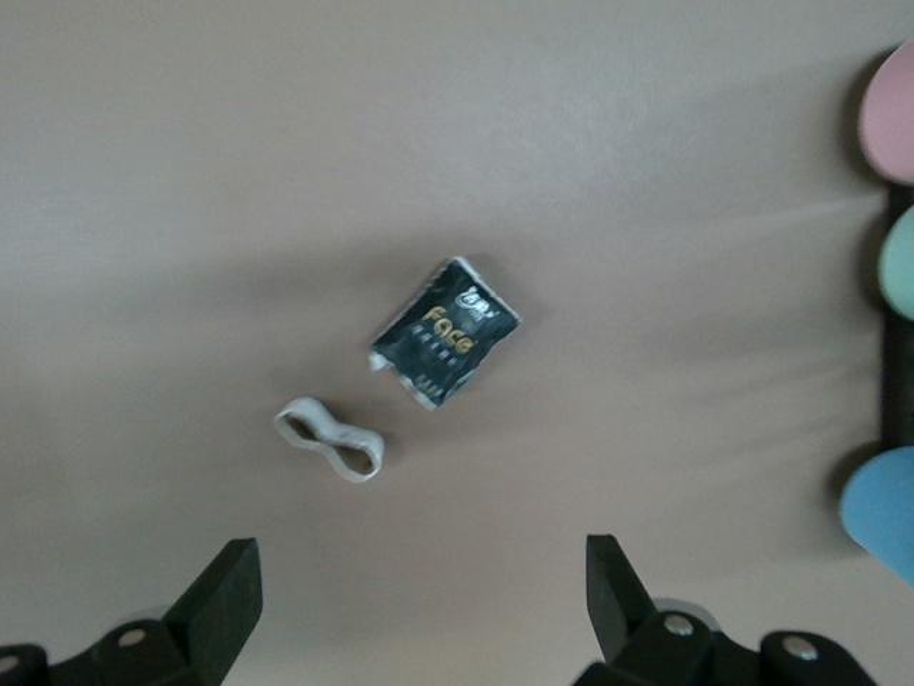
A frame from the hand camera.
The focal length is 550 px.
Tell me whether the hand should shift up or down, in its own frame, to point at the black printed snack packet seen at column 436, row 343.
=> It's up in the gripper's frame.
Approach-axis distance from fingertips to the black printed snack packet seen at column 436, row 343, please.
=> Still 17 centimeters.
